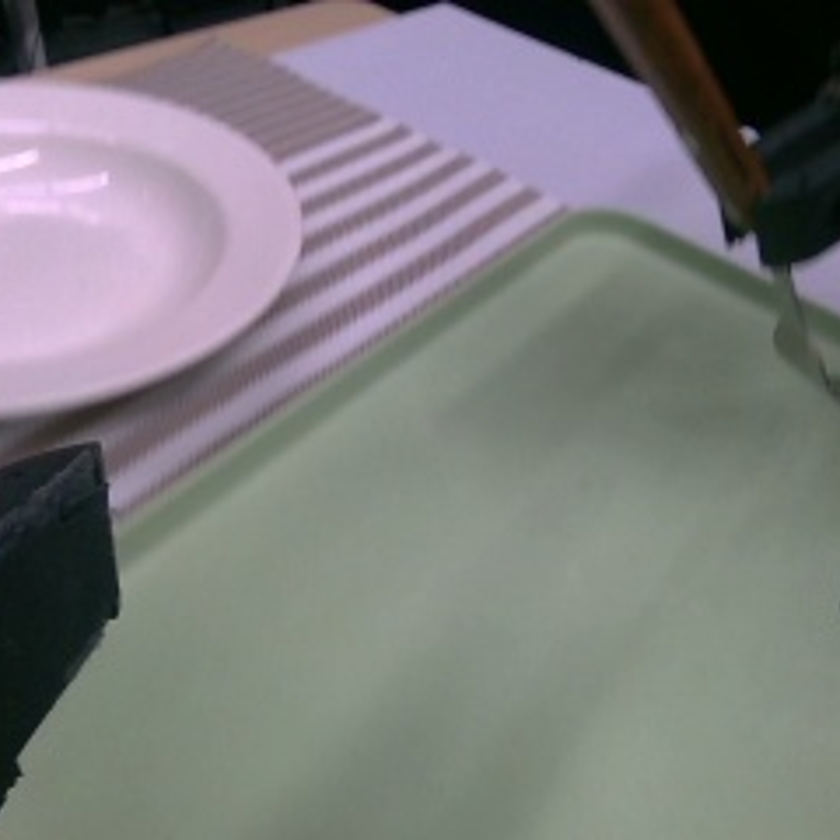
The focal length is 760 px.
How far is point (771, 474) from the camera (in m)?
0.287
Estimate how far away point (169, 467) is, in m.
0.249
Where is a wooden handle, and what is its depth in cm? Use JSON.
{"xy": [673, 47], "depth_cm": 16.5}
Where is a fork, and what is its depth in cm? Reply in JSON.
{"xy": [838, 386], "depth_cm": 32.8}
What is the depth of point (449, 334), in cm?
31.3
